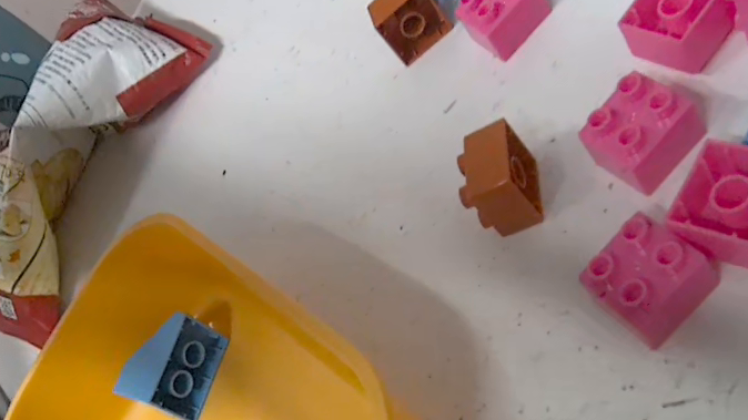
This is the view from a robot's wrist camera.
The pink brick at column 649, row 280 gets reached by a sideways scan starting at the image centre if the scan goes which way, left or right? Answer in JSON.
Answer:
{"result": "right"}
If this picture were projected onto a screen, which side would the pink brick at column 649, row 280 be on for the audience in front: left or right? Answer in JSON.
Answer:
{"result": "right"}
